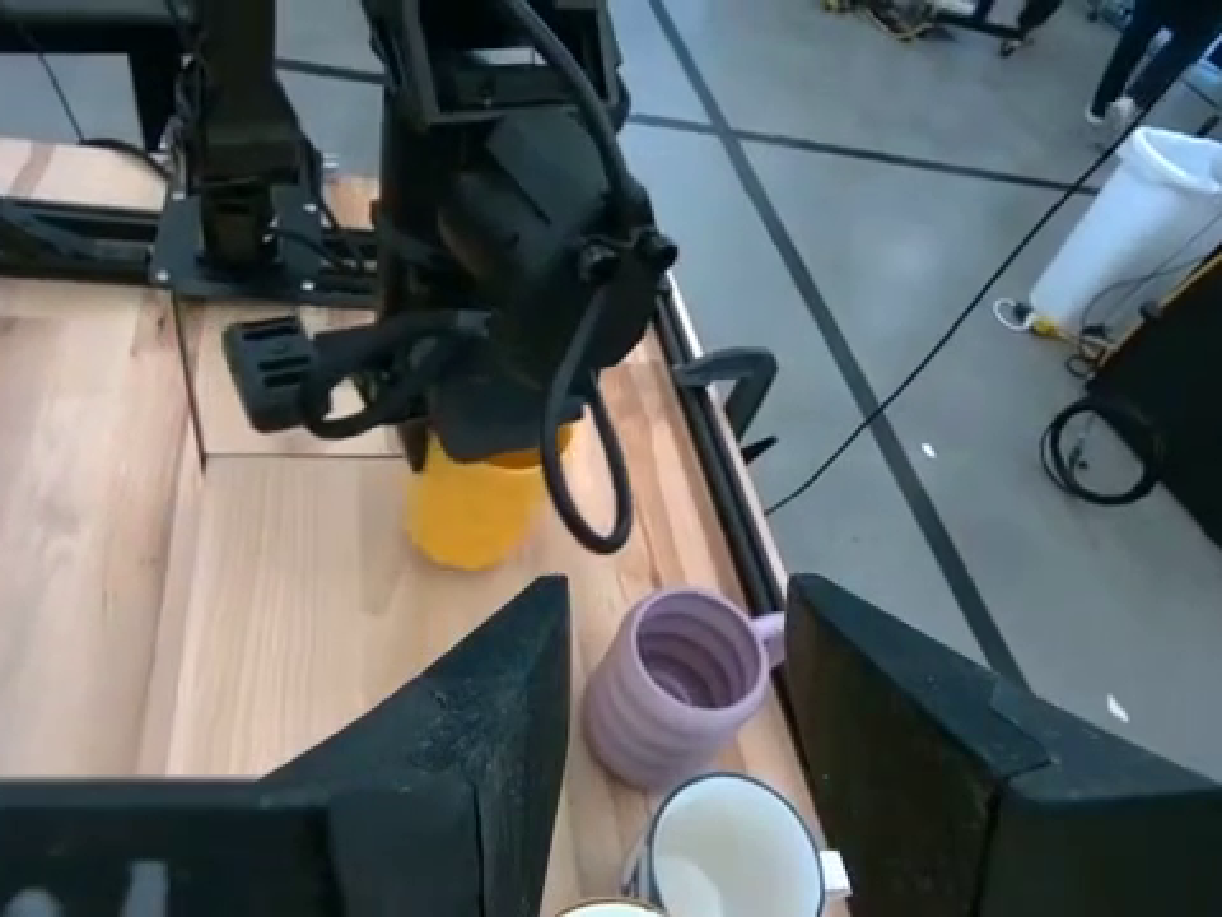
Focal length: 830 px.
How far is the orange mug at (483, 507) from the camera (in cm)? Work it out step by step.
True size ≈ 7.1 cm
Edge pixels: (411, 496), (534, 515)
Size in pixels = sqrt((534 - 411)^2 + (515 - 496)^2) = 124 px
Distance from the camera = focal length * true size / size in pixels = 830 * 7.1 / 124 = 47.5 cm
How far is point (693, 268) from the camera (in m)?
2.351
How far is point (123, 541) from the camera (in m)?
0.517
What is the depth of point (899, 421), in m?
2.151
